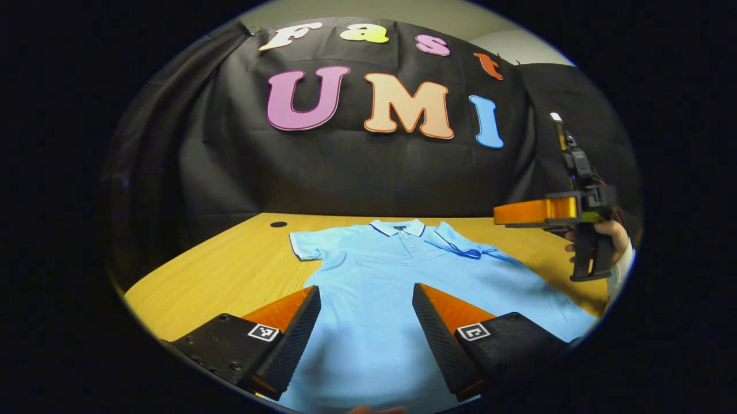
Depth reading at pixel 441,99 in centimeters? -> Pixel 441,99 sits about 53.6 centimeters away.
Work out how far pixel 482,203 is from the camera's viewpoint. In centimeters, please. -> Maybe 64.5 centimeters.
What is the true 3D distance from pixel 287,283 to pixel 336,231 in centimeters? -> approx 24.7 centimeters
